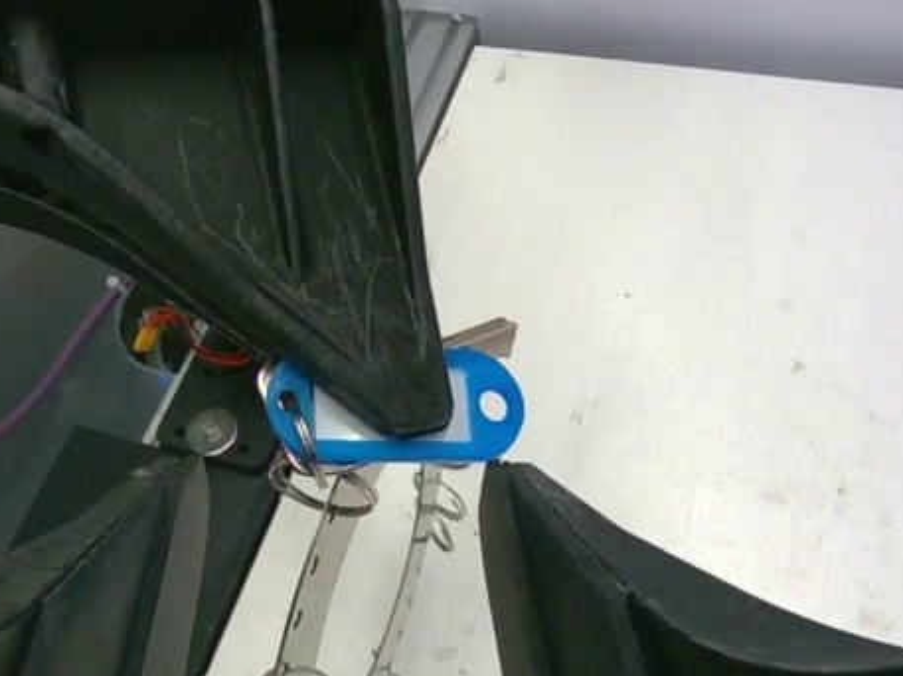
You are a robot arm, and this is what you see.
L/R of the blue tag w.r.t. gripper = Right
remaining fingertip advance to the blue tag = 0.012 m
